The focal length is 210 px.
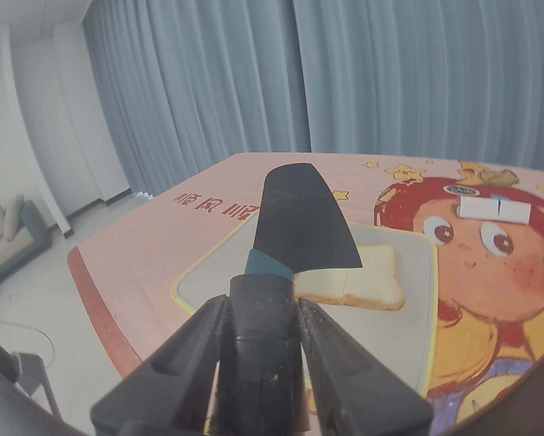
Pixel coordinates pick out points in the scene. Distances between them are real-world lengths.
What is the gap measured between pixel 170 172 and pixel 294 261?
7.227 feet

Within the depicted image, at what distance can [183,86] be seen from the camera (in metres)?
1.287

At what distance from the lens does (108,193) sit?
2.641 m

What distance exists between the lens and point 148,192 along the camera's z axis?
8.175ft

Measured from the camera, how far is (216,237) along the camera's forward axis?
0.990ft

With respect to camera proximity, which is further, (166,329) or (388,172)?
(388,172)

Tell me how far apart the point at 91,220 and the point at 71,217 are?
2.107 ft

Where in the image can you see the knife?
(303, 215)

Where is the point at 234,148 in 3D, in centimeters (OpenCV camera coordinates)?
(-26.2, -48.7, 140.0)

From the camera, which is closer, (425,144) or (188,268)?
(188,268)

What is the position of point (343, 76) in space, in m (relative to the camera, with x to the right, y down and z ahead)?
(0.333, -0.629, 0.789)

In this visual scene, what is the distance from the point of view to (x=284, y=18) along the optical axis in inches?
28.39

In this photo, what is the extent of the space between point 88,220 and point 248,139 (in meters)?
2.802

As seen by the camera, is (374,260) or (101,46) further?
(101,46)

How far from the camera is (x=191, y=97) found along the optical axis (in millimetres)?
1305

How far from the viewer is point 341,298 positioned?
0.175 metres

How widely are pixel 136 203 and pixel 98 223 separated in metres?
0.589

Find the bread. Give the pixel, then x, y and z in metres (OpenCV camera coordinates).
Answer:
[361, 287], at (0.080, 0.064, 0.178)

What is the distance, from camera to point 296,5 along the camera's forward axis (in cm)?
64.5
